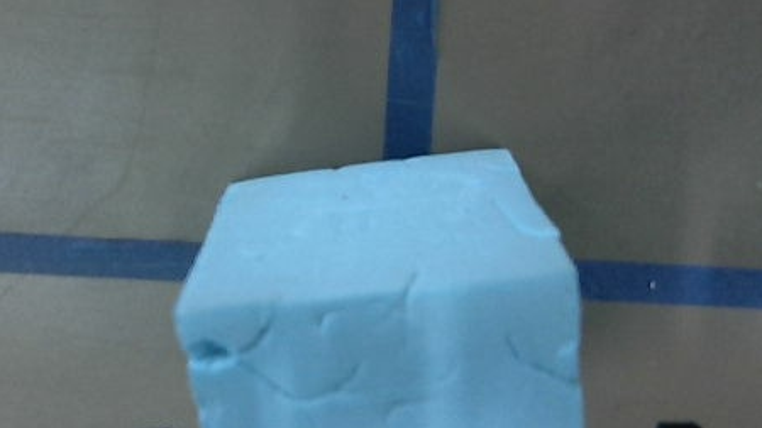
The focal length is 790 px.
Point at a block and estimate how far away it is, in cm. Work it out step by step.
Location: (376, 313)
Endpoints: (190, 378), (578, 355)
Size in pixels = sqrt((578 - 190)^2 + (378 - 355)^2) = 389 px
Real size ≈ 5.8 cm
Distance = focal length * real size / size in pixels = 790 * 5.8 / 389 = 11.8 cm
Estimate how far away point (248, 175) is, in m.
0.172
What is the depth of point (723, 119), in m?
0.167
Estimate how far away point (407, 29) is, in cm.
16.2
